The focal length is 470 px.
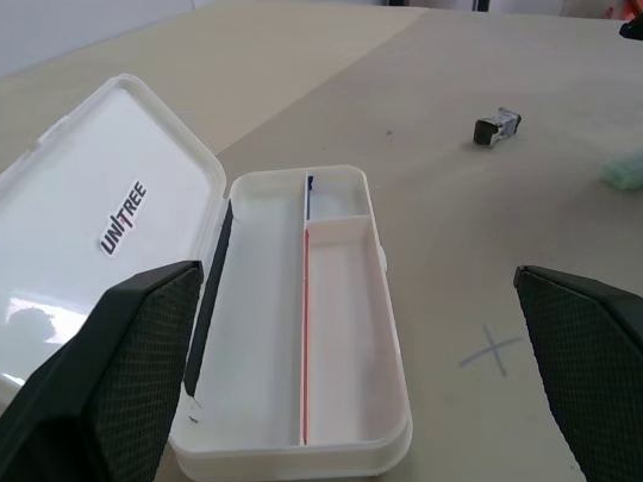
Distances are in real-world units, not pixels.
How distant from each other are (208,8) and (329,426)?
2.808 feet

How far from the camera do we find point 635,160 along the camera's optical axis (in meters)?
0.29

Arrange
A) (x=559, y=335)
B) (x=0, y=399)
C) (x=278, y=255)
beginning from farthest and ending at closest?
(x=278, y=255)
(x=0, y=399)
(x=559, y=335)

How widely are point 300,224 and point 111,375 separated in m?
0.22

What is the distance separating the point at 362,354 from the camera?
0.19m

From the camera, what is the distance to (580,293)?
3.14 inches

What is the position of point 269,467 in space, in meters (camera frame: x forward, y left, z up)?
(0.146, 0.016, -0.071)

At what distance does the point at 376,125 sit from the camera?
390 millimetres

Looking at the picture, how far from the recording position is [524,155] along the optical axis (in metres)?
0.33

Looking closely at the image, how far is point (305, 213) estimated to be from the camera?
269 mm

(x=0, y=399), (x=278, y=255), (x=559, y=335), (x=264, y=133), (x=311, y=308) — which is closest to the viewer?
(x=559, y=335)

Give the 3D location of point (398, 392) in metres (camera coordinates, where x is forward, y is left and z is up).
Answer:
(0.168, -0.028, -0.055)

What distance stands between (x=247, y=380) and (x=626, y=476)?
0.479 ft

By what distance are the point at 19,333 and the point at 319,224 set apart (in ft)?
0.49

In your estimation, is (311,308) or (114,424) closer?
(114,424)

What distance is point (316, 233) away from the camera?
258 millimetres

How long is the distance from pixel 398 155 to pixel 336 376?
0.673 ft

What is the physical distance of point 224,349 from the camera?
20.4 centimetres

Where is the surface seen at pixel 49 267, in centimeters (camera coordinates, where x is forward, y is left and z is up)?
(16.8, 9.7, -0.9)

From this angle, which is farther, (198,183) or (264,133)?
(264,133)

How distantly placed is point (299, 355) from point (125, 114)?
0.16 meters

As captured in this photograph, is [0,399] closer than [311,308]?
Yes

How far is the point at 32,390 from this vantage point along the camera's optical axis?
0.06 meters
